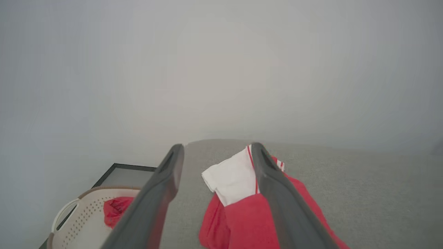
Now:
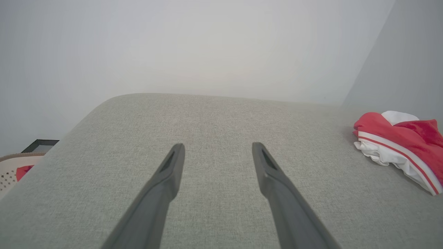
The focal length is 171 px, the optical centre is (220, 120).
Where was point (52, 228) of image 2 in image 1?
out of view
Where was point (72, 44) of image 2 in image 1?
[159, 88]
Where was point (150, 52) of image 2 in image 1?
[227, 96]
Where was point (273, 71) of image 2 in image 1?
[363, 118]
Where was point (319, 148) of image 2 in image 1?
out of view
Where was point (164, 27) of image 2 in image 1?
[245, 73]
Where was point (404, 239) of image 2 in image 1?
out of view
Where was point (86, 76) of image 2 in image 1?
[166, 115]
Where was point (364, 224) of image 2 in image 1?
out of view
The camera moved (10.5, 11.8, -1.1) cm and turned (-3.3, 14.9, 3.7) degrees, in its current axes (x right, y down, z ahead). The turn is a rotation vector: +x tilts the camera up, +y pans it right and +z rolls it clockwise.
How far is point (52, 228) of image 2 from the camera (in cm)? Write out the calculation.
Same point in image 1: out of view, so can't triangulate
Depth ≈ 17.1 cm
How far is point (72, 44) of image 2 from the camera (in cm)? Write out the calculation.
Same point in image 1: (159, 88)
Lens distortion: too large to triangulate
Depth ≈ 52.9 cm
